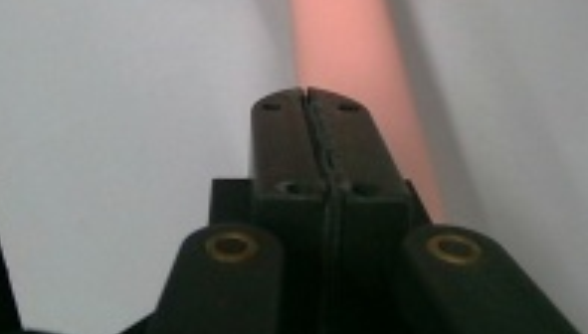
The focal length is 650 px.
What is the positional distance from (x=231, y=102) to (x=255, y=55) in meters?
0.014

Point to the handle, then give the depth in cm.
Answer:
(353, 34), 13.8 cm

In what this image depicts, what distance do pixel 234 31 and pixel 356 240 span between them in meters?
0.101

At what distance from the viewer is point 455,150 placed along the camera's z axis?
15.6 cm

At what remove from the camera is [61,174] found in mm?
167

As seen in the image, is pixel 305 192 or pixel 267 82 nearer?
pixel 305 192

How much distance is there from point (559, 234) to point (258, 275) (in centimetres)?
10.4

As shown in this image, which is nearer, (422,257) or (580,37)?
(422,257)

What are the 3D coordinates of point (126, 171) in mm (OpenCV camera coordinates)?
(-43, 1, 165)

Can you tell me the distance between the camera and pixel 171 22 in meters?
0.169

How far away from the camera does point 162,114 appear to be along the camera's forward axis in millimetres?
166

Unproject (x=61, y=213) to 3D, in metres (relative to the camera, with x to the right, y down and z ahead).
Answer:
(-0.060, 0.012, 0.166)

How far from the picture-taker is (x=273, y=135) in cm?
9.2

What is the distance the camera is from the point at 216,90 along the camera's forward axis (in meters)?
0.165

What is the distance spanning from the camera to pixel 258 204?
0.258 ft

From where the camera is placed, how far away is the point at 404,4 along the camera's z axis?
16.2 cm

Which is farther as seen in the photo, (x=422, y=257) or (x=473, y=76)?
(x=473, y=76)

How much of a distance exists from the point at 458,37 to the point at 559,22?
0.023 meters
